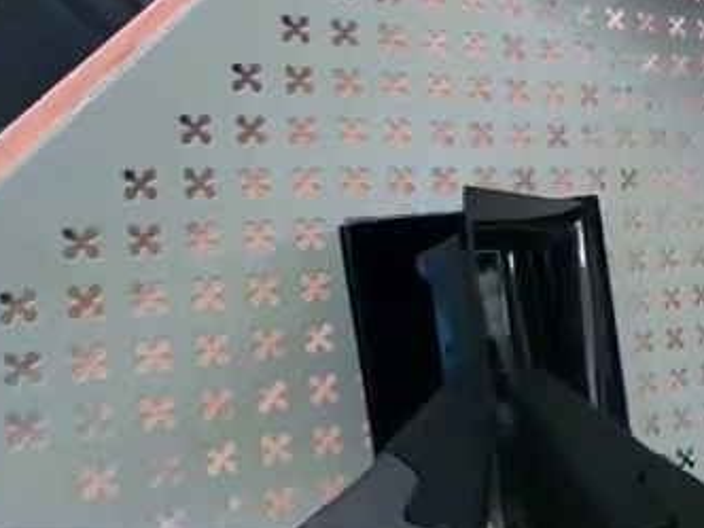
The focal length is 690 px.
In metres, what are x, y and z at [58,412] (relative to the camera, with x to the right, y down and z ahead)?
(-0.051, 0.026, 0.127)

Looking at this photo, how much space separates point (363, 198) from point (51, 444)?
73mm

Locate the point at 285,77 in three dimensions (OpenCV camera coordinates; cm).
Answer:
(-1.3, -3.7, 14.1)

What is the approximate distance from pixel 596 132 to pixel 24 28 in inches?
19.70

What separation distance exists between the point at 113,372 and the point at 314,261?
0.042 meters

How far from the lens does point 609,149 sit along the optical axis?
16.5cm

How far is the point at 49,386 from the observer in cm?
12.7

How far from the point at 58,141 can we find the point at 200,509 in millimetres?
72

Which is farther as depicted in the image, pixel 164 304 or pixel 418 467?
pixel 164 304

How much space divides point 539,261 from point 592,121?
2.03 inches

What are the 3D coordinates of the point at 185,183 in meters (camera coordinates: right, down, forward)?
(-0.031, -0.015, 0.135)

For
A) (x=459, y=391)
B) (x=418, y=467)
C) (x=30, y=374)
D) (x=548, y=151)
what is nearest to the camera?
(x=418, y=467)

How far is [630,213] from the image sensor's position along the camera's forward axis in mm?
166

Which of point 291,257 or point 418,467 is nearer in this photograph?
point 418,467

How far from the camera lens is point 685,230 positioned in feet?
0.561

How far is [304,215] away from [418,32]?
48 millimetres

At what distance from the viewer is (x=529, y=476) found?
0.088 metres

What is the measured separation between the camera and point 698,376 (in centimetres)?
17.0

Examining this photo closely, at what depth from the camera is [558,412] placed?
0.083m

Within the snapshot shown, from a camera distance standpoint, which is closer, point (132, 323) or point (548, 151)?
point (132, 323)

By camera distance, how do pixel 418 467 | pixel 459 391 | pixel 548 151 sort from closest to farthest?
1. pixel 418 467
2. pixel 459 391
3. pixel 548 151

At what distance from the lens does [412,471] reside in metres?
0.068

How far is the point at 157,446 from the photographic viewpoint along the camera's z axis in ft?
0.433
